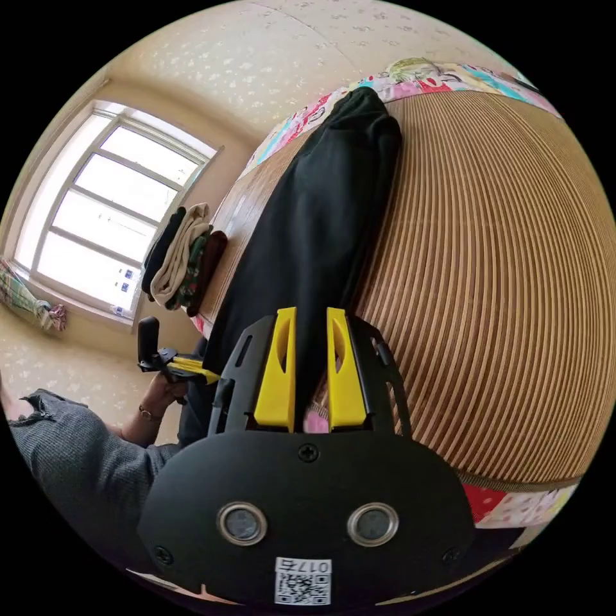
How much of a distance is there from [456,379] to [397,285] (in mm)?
92

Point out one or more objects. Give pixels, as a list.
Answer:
- mat (500, 269)
- window (109, 212)
- pants (315, 218)

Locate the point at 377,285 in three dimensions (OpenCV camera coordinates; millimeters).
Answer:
(67, -27, 162)

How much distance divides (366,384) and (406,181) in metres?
0.240

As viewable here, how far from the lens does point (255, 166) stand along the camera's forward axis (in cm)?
74.1

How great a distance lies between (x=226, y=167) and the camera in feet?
3.885

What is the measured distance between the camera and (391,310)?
146 millimetres

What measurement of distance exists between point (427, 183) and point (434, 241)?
0.301 ft

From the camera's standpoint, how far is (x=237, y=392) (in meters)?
0.067

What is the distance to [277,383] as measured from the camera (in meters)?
0.071

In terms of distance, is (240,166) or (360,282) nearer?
(360,282)

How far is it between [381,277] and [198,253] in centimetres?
50.5

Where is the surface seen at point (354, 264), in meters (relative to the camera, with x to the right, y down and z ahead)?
(0.046, -0.048, 0.167)

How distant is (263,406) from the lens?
0.063m

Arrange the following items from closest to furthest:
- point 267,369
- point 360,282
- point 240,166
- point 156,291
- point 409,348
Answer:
point 267,369 → point 409,348 → point 360,282 → point 156,291 → point 240,166

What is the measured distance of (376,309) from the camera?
0.156 meters

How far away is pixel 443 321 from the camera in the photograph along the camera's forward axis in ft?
0.377

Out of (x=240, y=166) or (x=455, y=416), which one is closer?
(x=455, y=416)
